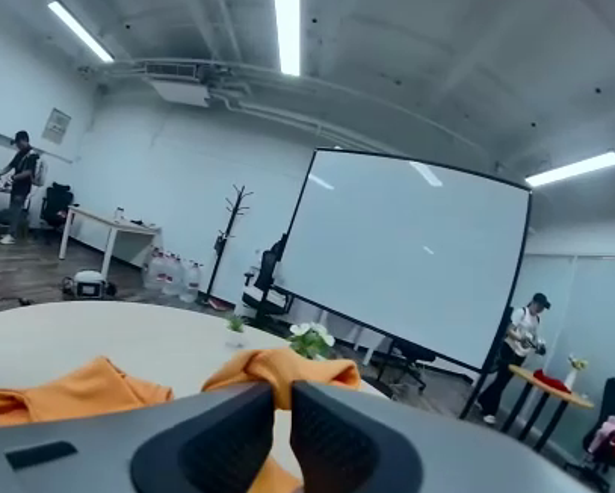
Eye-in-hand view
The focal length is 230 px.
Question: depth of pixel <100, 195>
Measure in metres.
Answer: 3.13

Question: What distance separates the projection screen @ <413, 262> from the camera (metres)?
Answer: 1.04

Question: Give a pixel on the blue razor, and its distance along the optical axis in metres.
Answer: No blue razor in this image

